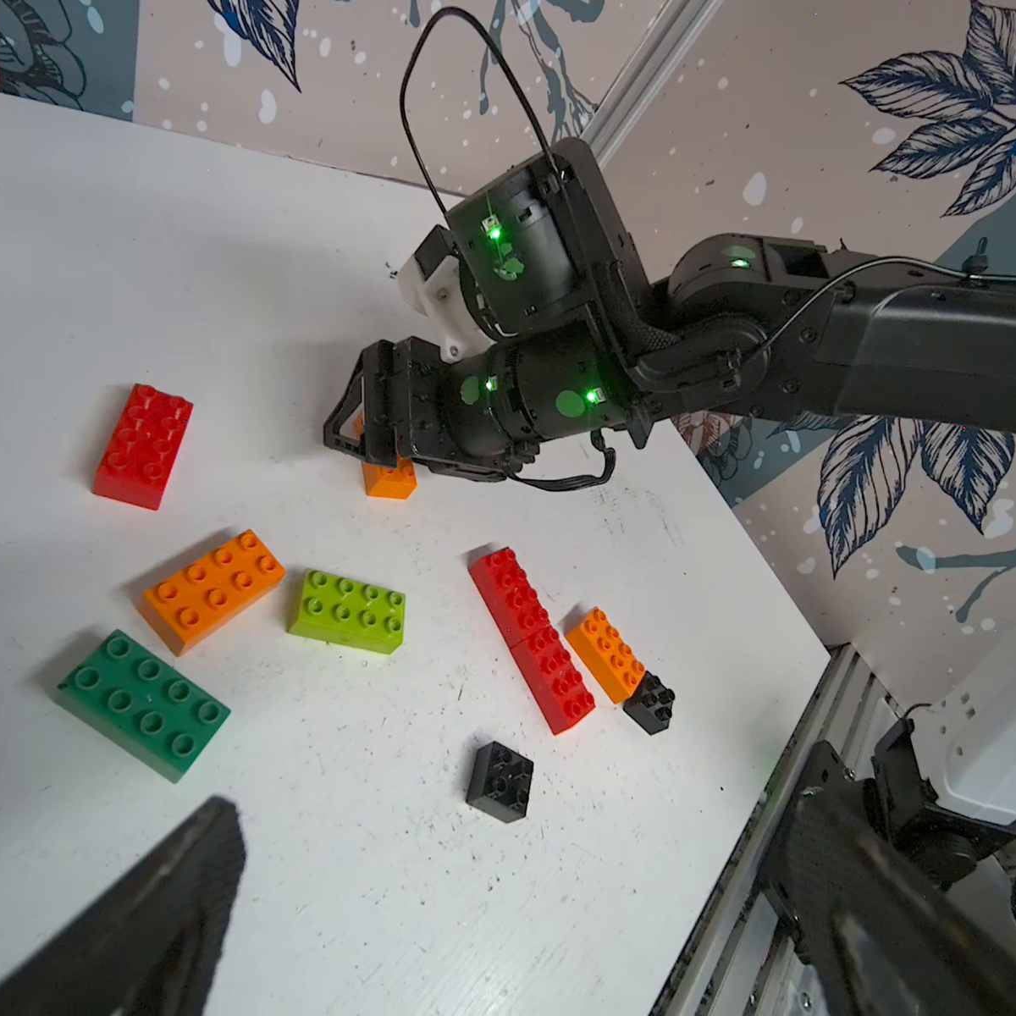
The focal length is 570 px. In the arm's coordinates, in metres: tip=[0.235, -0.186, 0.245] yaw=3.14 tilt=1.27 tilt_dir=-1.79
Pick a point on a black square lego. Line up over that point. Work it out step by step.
Black square lego: pixel (499, 788)
Going straight down, the gripper lands at: (199, 956)
Gap right in the picture: about 0.134 m
Gap up in the picture: about 0.079 m
Picture right, in the arm's axes = (cos(yaw), sin(yaw)) = (cos(3.14), sin(3.14)) = (-1.000, 0.002)
Picture up, in the arm's axes = (-sin(yaw), cos(yaw)) = (-0.002, -1.000)
Move = gap right * picture right + gap up * picture up = 0.134 * (-1.000, 0.002) + 0.079 * (-0.002, -1.000) = (-0.134, -0.079) m
Goal = tip + move = (0.235, -0.186) + (-0.134, -0.079) = (0.101, -0.265) m
Distance to move = sqrt((-0.134)^2 + (-0.079)^2) = 0.156 m
Lined up already (within 0.02 m)? 0.156 >= 0.02, so no
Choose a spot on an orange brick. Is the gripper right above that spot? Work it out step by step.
Orange brick: pixel (211, 590)
Going straight down, the gripper lands at: (199, 956)
Gap right in the picture: about -0.048 m, ignoring height (the point only appears right of the landing spot because of the viewpoint)
Gap up in the picture: about 0.137 m
Picture right, in the arm's axes = (cos(yaw), sin(yaw)) = (cos(3.14), sin(3.14)) = (-1.000, 0.002)
Picture up, in the arm's axes = (-sin(yaw), cos(yaw)) = (-0.002, -1.000)
Move = gap right * picture right + gap up * picture up = -0.048 * (-1.000, 0.002) + 0.137 * (-0.002, -1.000) = (0.048, -0.137) m
Goal = tip + move = (0.235, -0.186) + (0.048, -0.137) = (0.283, -0.323) m
Distance to move = sqrt(0.048^2 + (-0.137)^2) = 0.145 m
Lined up (within 0.02 m)? 0.145 >= 0.02, so no
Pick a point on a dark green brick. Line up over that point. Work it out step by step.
Dark green brick: pixel (126, 692)
Going straight down, the gripper lands at: (199, 956)
Gap right in the picture: about -0.064 m
Gap up in the picture: about 0.082 m
Picture right, in the arm's axes = (cos(yaw), sin(yaw)) = (cos(3.14), sin(3.14)) = (-1.000, 0.002)
Picture up, in the arm's axes = (-sin(yaw), cos(yaw)) = (-0.002, -1.000)
Move = gap right * picture right + gap up * picture up = -0.064 * (-1.000, 0.002) + 0.082 * (-0.002, -1.000) = (0.064, -0.082) m
Goal = tip + move = (0.235, -0.186) + (0.064, -0.082) = (0.299, -0.268) m
Distance to move = sqrt(0.064^2 + (-0.082)^2) = 0.104 m
Lined up already (within 0.02 m)? 0.104 >= 0.02, so no
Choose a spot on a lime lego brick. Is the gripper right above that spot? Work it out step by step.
Lime lego brick: pixel (346, 611)
Going straight down, the gripper lands at: (199, 956)
Gap right in the picture: about 0.023 m
Gap up in the picture: about 0.150 m
Picture right, in the arm's axes = (cos(yaw), sin(yaw)) = (cos(3.14), sin(3.14)) = (-1.000, 0.002)
Picture up, in the arm's axes = (-sin(yaw), cos(yaw)) = (-0.002, -1.000)
Move = gap right * picture right + gap up * picture up = 0.023 * (-1.000, 0.002) + 0.150 * (-0.002, -1.000) = (-0.023, -0.150) m
Goal = tip + move = (0.235, -0.186) + (-0.023, -0.150) = (0.212, -0.336) m
Distance to move = sqrt((-0.023)^2 + (-0.150)^2) = 0.152 m
Lined up (within 0.02 m)? 0.152 >= 0.02, so no
